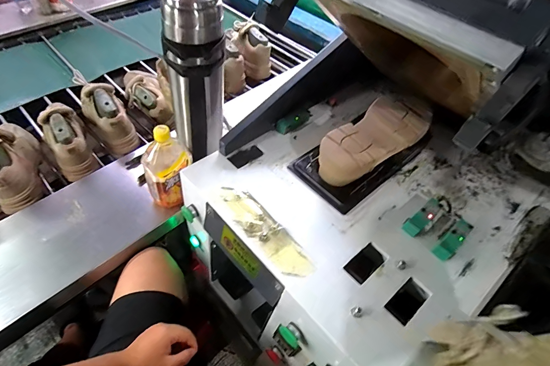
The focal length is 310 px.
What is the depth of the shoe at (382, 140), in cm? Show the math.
Edges: (318, 173), (428, 104)
Physical span across the view ≈ 25.6 cm
Apparent span = √((428 - 318)² + (173 - 104)²) = 130 px
Depth = focal length × physical span / apparent span = 310 × 25.6 / 130 = 61.0 cm
